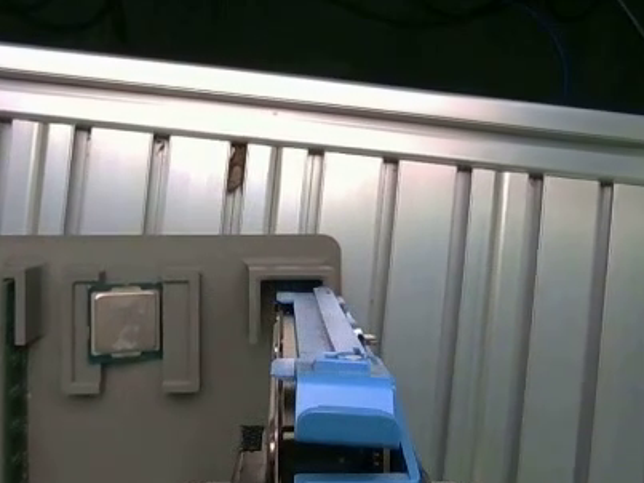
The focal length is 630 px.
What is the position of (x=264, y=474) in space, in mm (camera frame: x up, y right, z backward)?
(-45, -11, -124)

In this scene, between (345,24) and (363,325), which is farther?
(345,24)

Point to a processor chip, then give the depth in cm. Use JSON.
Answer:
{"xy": [122, 323], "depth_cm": 30.1}

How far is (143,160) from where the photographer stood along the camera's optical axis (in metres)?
0.317

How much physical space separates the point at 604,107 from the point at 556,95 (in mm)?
98

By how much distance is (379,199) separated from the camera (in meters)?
0.333

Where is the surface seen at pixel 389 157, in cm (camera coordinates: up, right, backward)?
(4.4, 3.5, -33.3)

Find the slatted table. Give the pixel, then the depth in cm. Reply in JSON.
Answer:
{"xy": [582, 344], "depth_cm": 34.8}

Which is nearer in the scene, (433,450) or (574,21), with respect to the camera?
(433,450)

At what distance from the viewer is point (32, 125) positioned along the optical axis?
310 millimetres

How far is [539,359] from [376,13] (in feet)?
3.101

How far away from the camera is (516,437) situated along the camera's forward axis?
345 mm

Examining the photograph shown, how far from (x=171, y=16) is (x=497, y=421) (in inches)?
39.07

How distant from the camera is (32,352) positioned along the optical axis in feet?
0.997

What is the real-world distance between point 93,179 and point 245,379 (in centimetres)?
12.6

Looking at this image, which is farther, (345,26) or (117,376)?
(345,26)

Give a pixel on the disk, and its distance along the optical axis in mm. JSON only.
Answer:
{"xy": [341, 405], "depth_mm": 116}

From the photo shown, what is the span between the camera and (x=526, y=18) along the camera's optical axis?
1.187 meters

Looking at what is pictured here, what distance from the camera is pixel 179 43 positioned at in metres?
1.120

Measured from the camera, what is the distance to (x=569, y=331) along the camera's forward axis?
34.7cm
